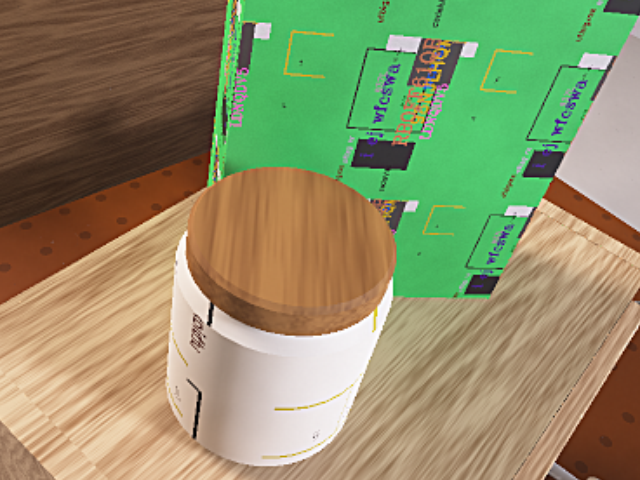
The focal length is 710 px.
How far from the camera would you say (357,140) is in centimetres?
30.6

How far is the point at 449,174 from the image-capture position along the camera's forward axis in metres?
0.328

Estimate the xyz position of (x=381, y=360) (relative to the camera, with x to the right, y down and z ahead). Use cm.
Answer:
(3.0, 5.9, 35.2)

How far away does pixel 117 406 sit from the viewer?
30.5 cm

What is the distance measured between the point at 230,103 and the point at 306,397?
12.2cm

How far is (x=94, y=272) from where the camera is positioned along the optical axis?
357 millimetres

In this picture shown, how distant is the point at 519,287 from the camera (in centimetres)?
41.0

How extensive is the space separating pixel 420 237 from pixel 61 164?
2.971ft

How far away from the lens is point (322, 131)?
30.0cm

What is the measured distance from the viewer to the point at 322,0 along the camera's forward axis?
25.9cm

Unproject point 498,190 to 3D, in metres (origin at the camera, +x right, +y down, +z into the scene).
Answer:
(0.084, -0.023, 0.340)

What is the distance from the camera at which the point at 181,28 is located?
3.688ft

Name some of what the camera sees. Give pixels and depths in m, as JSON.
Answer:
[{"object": "box", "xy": [430, 21], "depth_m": 0.272}, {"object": "jar", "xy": [275, 312], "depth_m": 0.232}]
